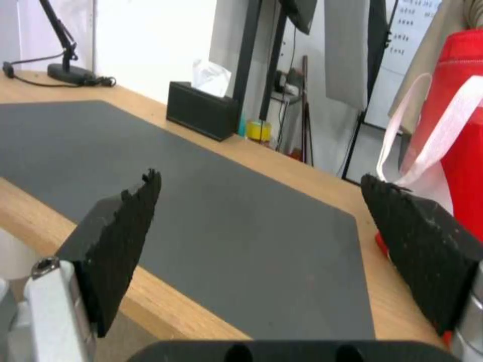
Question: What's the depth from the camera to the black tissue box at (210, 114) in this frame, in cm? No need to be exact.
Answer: 77 cm

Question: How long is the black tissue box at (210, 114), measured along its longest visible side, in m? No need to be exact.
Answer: 0.24 m

